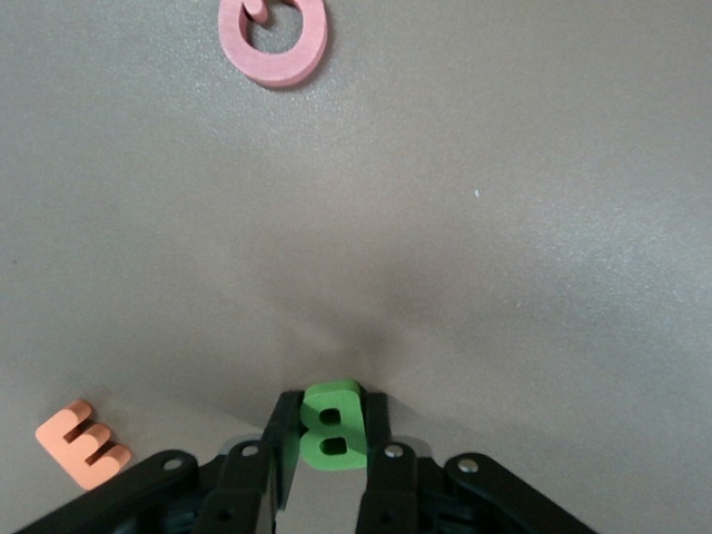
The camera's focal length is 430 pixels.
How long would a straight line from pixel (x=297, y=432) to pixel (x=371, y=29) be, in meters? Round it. 0.13 meters
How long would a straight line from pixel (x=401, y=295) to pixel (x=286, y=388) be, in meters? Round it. 0.05 meters
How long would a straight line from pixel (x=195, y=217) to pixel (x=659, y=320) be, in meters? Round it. 0.16 meters
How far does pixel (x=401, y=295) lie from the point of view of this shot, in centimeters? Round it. 15 centimeters
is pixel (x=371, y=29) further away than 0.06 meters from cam yep
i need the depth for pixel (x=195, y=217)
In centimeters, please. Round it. 15 centimeters
